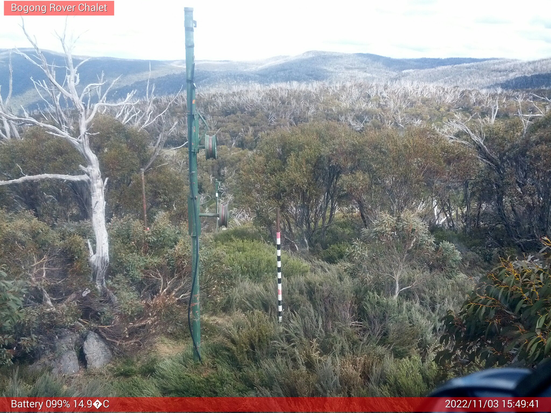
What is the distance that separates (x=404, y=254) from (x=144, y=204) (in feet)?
17.8

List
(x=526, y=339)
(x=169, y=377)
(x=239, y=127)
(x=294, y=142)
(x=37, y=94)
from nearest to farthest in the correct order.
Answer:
1. (x=526, y=339)
2. (x=169, y=377)
3. (x=294, y=142)
4. (x=37, y=94)
5. (x=239, y=127)

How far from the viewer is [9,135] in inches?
443

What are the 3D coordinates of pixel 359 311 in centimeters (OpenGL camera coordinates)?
(119, -149, -616)

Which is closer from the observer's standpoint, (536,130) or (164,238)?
(164,238)

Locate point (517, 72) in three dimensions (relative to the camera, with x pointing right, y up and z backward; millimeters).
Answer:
(22701, 12592, -40656)

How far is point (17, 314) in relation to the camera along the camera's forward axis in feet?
13.6

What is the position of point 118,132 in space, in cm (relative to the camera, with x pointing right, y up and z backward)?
(-419, 198, -1160)

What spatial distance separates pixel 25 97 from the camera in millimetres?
21750

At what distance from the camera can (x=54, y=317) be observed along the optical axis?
18.8 feet

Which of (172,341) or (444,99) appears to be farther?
(444,99)

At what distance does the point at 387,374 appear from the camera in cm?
402

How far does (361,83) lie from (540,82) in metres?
22.0

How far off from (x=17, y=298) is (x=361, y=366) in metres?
3.34

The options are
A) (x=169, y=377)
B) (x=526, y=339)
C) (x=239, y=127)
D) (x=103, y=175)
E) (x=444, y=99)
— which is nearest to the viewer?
(x=526, y=339)

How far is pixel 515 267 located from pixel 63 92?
22.3 ft

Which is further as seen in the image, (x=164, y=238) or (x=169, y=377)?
(x=164, y=238)

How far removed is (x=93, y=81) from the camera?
14.4 meters

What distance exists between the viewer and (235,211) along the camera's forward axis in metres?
15.9

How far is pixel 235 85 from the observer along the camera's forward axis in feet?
187

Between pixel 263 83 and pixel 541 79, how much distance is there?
36849mm

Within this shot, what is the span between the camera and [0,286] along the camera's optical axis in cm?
403

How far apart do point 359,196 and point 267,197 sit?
247 centimetres
